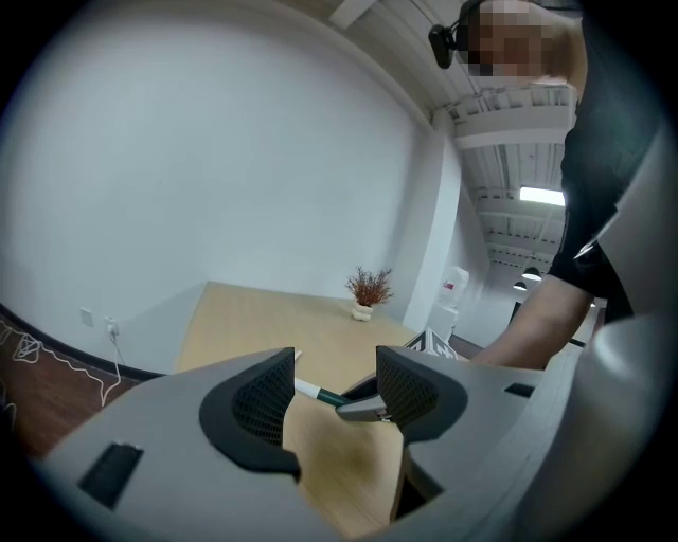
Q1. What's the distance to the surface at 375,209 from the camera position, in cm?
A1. 106.3 centimetres.

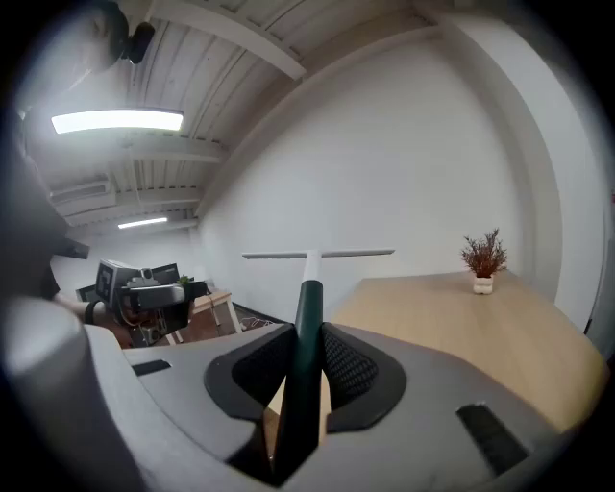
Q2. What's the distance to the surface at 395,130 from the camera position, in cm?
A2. 72.2 centimetres.

